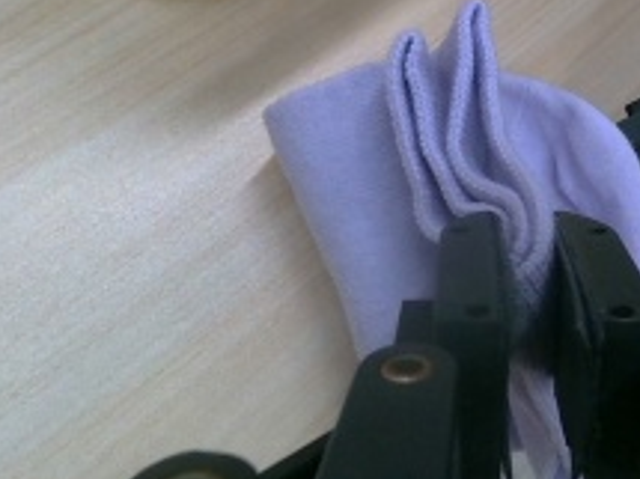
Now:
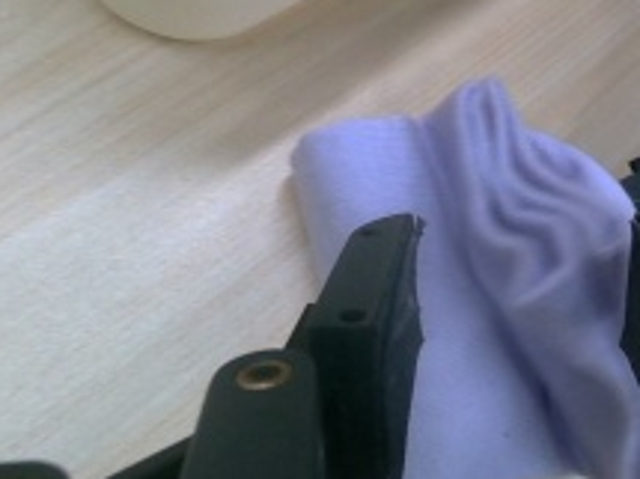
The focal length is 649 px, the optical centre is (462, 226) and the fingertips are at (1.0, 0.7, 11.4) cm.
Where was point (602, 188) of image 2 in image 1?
[599, 132]
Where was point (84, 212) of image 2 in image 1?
[75, 164]
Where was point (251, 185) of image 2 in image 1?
[242, 138]
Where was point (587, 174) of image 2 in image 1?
[584, 118]
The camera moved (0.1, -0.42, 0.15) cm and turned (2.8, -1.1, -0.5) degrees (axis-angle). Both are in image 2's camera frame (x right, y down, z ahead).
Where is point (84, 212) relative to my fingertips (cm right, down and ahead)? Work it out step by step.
In image 1: (75, 164)
Lens distortion: small
Corrected for the turn = (75, 164) rotated by (-2.8, 1.1, 0.5) degrees = (93, 193)
Shift in y = 193 - 212 = -19 px
Pixels from centre = 193 - 226 = -33 px
Depth = (focal length * move down - pixels from centre * move ahead) / shift = (649 * (-0.42) - (-33) * 0.15) / (-19) = (-272.58 - (-4.95)) / (-19) = -267.63 / (-19) = 14.1 cm
Right of the camera = (x - centre x) * depth / focal length = (84 - 462) * 14.1 / 649 = -8.2 cm
Down from the camera = (y - centre y) * depth / focal length = (212 - 226) * 14.1 / 649 = -0.3 cm
From the fingertips = (right, down, depth) - fingertips = (-8.2, -0.3, 14.1) - (1.0, 0.7, 11.4) = (-9.2, -1.0, 2.7) cm
Between the fingers? no
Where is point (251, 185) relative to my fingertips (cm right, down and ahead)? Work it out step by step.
In image 1: (242, 138)
Lens distortion: small
Corrected for the turn = (242, 138) rotated by (-2.8, 1.1, 0.5) degrees = (258, 169)
Shift in y = 169 - 185 = -16 px
Pixels from centre = 169 - 226 = -57 px
Depth = (focal length * move down - pixels from centre * move ahead) / shift = (649 * (-0.42) - (-57) * 0.15) / (-16) = (-272.58 - (-8.55)) / (-16) = -264.03 / (-16) = 16.5 cm
Right of the camera = (x - centre x) * depth / focal length = (251 - 462) * 16.5 / 649 = -5.4 cm
Down from the camera = (y - centre y) * depth / focal length = (185 - 226) * 16.5 / 649 = -1.0 cm
From the fingertips = (right, down, depth) - fingertips = (-5.4, -1.0, 16.5) - (1.0, 0.7, 11.4) = (-6.4, -1.7, 5.1) cm
Between the fingers? no
